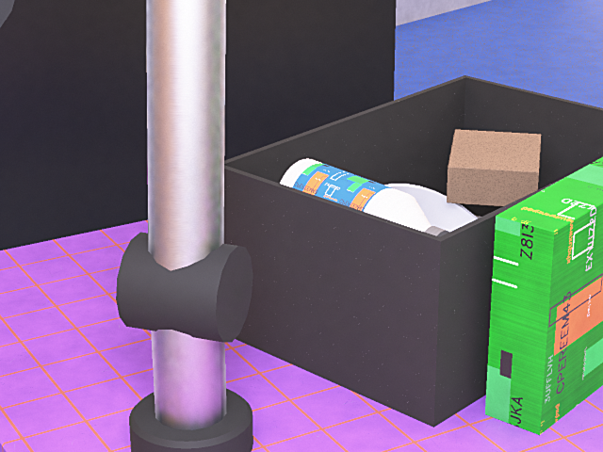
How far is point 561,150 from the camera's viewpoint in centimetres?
145.1

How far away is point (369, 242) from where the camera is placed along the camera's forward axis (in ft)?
3.781

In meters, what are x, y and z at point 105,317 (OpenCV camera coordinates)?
(-0.191, 0.090, 1.356)

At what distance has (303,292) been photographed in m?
1.227

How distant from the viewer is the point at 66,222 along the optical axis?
71.55 inches

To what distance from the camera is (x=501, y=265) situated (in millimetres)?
1122

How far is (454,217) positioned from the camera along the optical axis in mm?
1359

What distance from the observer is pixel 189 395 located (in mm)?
1083

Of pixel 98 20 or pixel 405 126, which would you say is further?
pixel 98 20

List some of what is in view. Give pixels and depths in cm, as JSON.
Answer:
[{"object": "box", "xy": [492, 167], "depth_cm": 132.3}]

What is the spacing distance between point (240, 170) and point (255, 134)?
67.4 cm

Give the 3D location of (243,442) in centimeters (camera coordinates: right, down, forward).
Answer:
(-4.6, 17.2, 110.5)

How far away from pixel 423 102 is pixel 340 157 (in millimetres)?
134

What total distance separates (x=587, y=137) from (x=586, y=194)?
0.938 feet

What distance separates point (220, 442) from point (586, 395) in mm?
333

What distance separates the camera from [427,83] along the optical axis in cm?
515.1

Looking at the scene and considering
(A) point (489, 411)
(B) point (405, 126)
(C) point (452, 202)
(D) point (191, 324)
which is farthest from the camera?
(B) point (405, 126)

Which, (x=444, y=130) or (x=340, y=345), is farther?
(x=444, y=130)
